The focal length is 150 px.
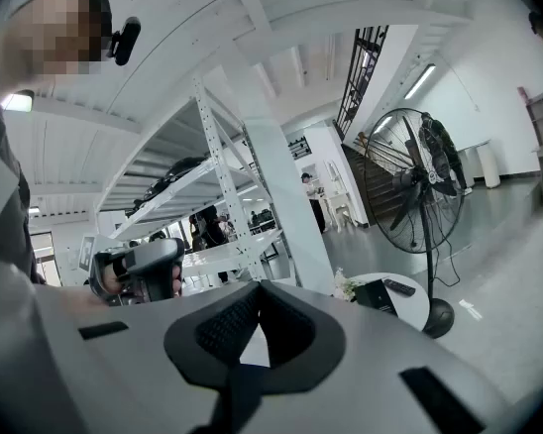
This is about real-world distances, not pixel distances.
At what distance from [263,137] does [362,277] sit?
1.060 metres

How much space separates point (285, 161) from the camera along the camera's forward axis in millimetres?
944

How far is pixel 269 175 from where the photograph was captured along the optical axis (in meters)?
0.962

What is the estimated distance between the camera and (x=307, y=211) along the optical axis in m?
0.960

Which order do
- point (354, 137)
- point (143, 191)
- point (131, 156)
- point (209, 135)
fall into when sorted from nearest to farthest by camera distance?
point (209, 135) → point (131, 156) → point (143, 191) → point (354, 137)

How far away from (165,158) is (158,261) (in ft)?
4.010

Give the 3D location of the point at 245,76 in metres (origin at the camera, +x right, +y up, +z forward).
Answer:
(-0.204, 1.151, 0.925)

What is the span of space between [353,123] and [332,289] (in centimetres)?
516.1

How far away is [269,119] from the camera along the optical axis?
92.9 cm

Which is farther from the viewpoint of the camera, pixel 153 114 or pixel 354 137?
pixel 354 137

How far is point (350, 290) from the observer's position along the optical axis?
0.584 m

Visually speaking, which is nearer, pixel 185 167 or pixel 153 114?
pixel 185 167

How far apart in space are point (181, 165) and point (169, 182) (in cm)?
14.1

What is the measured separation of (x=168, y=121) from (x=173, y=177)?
0.329m

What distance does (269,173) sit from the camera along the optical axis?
0.961 meters

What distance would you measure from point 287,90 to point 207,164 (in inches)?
279.13

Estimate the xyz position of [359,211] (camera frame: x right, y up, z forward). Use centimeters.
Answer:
(171.8, 9.1, 271.4)

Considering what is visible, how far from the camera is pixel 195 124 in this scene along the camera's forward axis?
800 millimetres

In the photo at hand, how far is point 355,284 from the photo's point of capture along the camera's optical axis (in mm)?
626

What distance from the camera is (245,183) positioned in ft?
3.709

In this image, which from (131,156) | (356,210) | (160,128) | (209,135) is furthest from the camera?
(356,210)

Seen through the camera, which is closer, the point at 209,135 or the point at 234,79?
the point at 209,135

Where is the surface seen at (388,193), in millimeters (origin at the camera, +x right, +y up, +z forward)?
(2628, 484, 2856)
